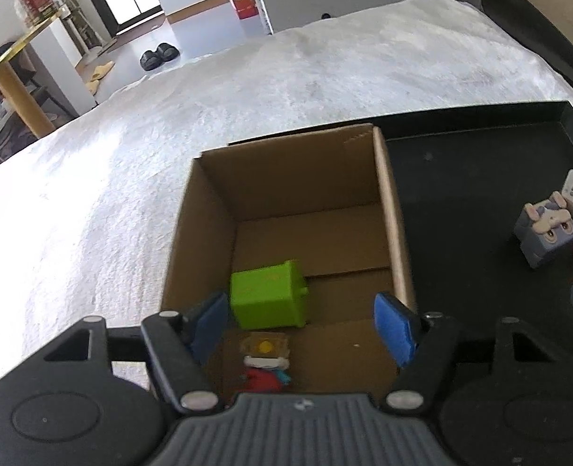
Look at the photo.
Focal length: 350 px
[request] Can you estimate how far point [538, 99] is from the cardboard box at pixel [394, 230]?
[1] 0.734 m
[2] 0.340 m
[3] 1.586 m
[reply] [2] 0.340 m
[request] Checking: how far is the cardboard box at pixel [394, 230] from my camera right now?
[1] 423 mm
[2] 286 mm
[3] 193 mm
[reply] [3] 193 mm
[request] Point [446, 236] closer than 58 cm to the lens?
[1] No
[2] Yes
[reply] [2] Yes
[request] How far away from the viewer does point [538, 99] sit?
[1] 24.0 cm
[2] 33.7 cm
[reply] [2] 33.7 cm
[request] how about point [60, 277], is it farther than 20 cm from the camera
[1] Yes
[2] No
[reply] [1] Yes
